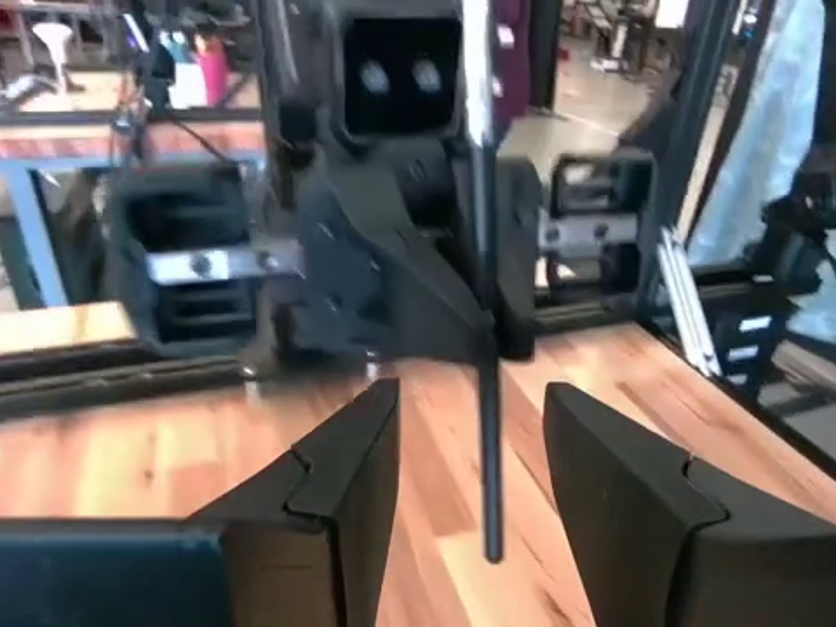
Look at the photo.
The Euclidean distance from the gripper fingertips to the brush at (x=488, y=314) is 2.9 centimeters.
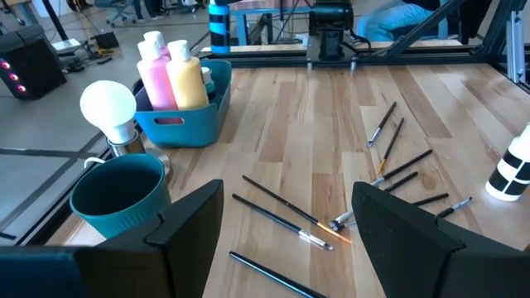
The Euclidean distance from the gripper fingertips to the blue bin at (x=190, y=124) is 33.5 centimeters.
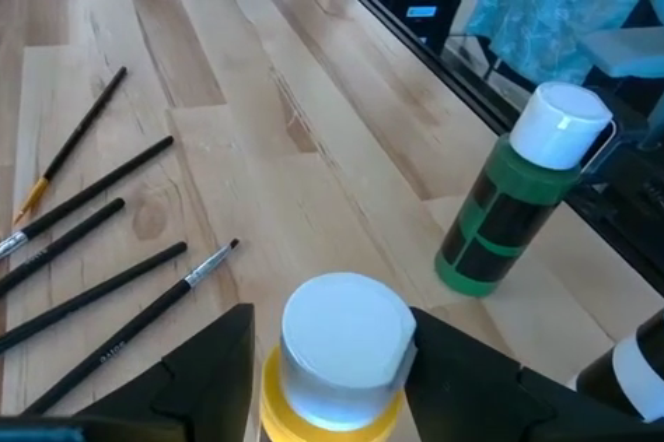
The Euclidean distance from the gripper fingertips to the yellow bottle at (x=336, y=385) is 2.9 centimeters.
